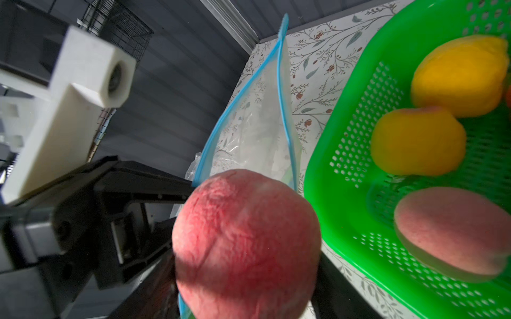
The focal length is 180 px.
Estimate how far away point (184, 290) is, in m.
0.071
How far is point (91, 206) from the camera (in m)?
0.089
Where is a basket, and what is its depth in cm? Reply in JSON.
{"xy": [354, 195], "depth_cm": 22.2}
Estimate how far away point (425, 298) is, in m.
0.117
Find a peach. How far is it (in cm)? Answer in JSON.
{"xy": [247, 234], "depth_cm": 6.8}
